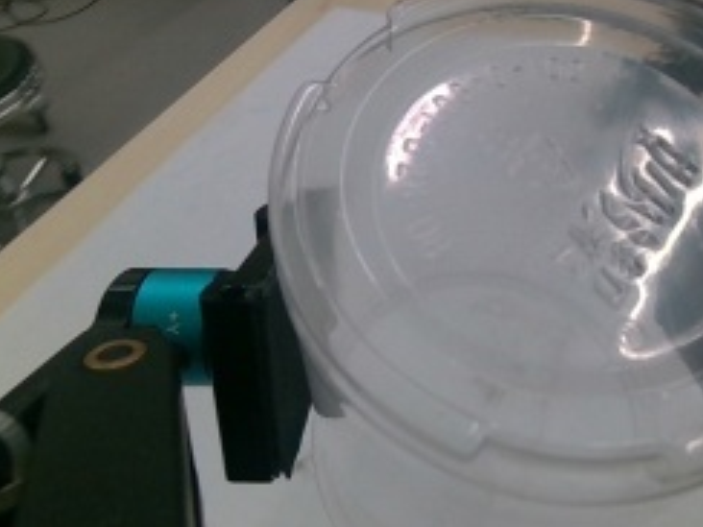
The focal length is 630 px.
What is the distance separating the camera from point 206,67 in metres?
1.87

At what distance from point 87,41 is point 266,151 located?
178.2 cm

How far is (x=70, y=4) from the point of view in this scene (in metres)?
2.27

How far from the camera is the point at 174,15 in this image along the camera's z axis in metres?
2.13

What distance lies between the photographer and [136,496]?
56mm

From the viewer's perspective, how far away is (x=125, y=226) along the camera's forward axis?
507 millimetres

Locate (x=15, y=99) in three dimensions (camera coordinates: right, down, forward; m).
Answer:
(-0.554, -0.277, 1.120)

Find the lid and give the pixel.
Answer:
(569, 231)

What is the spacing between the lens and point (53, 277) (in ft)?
1.57

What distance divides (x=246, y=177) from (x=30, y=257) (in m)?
0.17

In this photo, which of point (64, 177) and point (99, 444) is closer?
point (99, 444)

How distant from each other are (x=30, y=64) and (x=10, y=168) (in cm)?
38.7

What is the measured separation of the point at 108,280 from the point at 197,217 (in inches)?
3.09

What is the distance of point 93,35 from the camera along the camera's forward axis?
2083 mm

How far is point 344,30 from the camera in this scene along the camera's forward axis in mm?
682

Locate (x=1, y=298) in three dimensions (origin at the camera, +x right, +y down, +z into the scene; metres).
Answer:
(-0.251, 0.024, 0.498)

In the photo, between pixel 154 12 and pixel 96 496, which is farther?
pixel 154 12

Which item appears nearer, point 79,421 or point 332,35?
point 79,421
